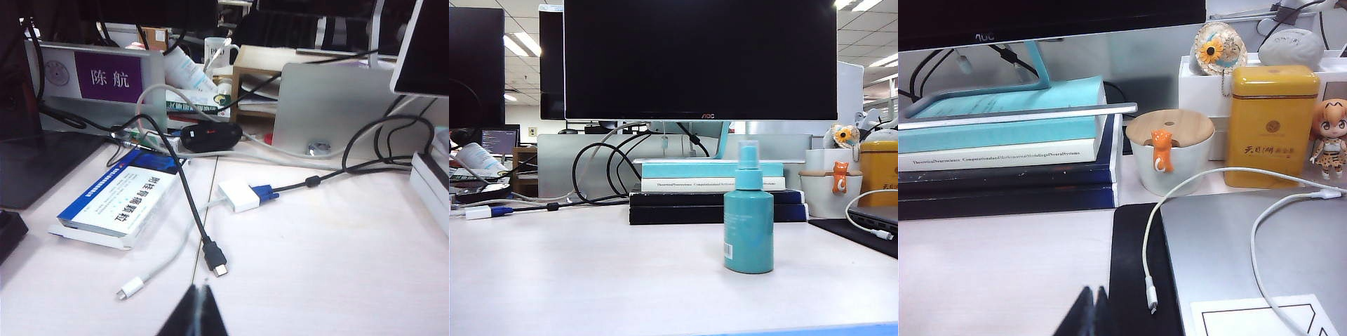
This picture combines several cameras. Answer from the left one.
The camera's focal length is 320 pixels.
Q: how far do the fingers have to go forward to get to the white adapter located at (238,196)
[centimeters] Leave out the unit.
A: 30.0
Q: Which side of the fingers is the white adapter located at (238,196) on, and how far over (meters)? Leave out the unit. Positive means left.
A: -0.018
